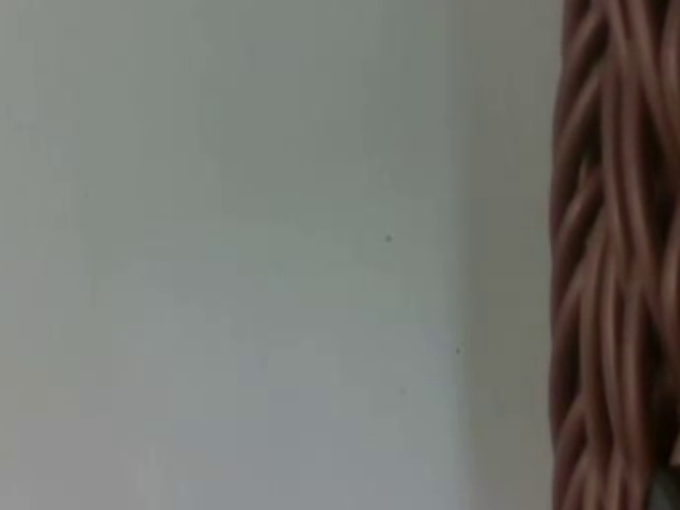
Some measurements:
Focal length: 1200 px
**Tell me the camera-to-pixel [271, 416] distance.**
Somewhere near 26.2 cm.

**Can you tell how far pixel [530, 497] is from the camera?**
Somewhere near 29.7 cm.

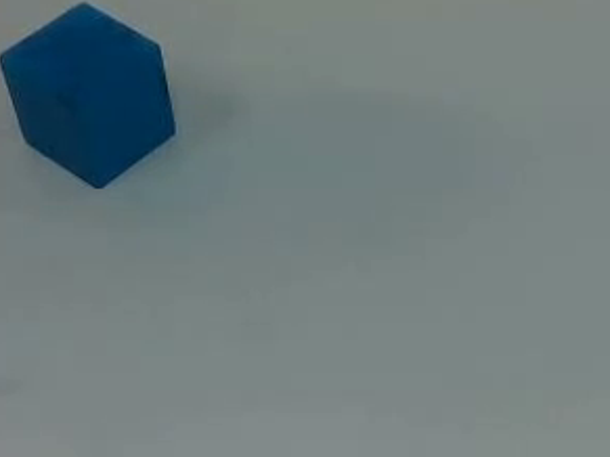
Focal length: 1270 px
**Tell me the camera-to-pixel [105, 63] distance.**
Somewhere near 54.5 cm.

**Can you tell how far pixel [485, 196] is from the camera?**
Somewhere near 54.9 cm.

